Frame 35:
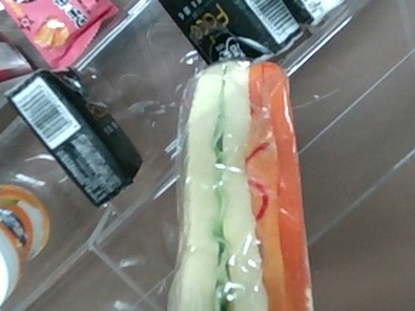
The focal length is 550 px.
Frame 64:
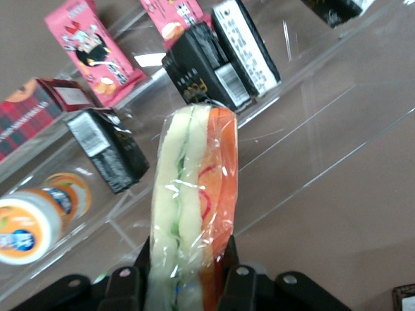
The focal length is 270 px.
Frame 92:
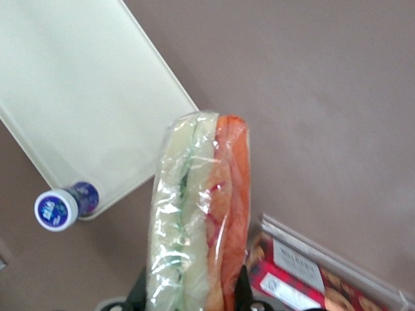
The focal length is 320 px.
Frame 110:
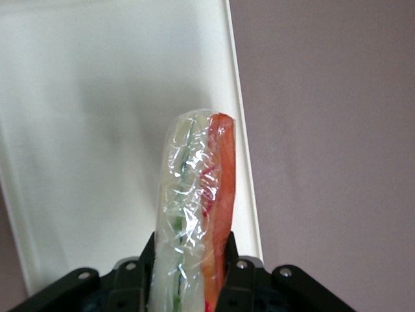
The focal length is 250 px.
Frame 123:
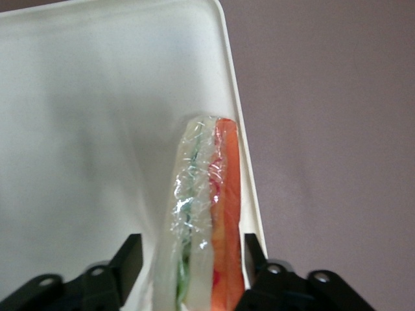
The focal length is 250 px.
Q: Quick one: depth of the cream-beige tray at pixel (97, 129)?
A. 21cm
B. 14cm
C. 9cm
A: A
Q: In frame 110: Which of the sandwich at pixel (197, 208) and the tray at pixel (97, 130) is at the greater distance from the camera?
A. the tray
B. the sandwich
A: A
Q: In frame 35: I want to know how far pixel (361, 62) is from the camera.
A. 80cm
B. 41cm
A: B
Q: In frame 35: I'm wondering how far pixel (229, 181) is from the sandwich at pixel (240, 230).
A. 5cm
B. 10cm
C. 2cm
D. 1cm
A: C
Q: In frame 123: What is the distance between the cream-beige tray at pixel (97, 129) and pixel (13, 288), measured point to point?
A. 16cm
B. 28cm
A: A
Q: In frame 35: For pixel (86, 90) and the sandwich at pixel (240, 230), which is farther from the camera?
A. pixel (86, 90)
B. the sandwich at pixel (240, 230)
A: A
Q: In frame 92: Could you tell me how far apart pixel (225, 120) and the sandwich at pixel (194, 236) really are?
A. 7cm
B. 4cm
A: A
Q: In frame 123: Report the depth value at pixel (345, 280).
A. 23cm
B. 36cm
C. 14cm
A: A
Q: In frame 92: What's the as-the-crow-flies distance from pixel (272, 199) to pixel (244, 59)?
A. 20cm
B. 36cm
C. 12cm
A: A
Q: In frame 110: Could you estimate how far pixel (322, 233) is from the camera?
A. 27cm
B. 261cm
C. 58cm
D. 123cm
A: A
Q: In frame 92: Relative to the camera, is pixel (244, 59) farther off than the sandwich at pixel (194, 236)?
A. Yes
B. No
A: A
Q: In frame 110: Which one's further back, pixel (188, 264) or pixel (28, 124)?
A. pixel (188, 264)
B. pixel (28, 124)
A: B
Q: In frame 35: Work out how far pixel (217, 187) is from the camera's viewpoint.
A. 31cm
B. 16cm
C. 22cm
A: C
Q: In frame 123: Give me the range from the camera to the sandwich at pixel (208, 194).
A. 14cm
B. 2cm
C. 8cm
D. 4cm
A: A
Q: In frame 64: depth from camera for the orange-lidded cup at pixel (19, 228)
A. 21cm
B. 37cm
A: A
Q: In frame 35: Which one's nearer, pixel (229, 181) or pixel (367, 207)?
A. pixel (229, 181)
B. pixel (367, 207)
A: A
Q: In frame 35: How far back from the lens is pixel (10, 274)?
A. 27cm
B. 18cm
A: A
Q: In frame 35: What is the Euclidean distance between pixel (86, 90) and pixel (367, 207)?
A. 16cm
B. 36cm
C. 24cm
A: C
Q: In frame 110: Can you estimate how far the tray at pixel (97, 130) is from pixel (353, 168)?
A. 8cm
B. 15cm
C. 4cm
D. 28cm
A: D
